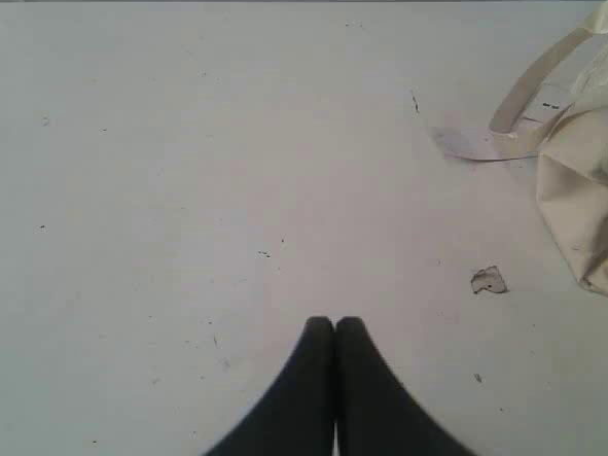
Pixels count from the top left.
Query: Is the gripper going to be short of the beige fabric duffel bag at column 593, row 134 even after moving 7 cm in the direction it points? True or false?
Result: true
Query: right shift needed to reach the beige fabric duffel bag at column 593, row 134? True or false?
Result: true
